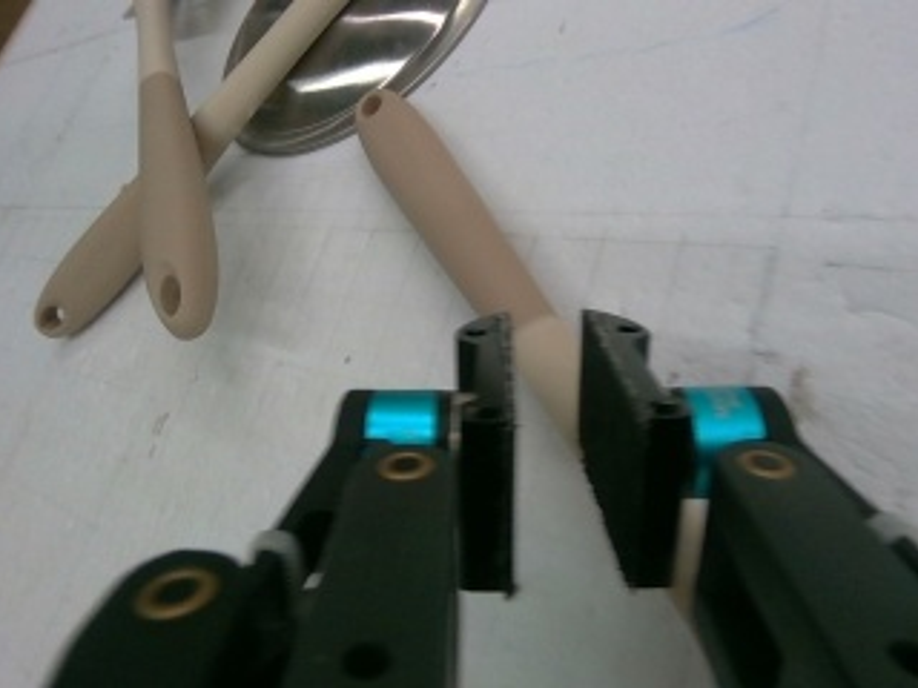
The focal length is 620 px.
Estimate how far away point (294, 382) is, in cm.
18.9
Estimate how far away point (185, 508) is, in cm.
19.3
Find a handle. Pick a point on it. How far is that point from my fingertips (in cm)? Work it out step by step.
Where the fingertips would meet: pixel (531, 389), depth: about 11.2 cm
Handle: pixel (417, 167), depth: about 17.6 cm
Forward = object depth - fingertip depth = 17.6 - 11.2 = 6.4 cm
Right of the fingertips: about -2.7 cm
Down from the fingertips: about -5.8 cm
Distance = sqrt(forward^2 + right^2 + down^2) = sqrt(6.4^2 + (-2.7)^2 + (-5.8)^2) = 9.0 cm
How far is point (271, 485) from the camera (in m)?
0.18
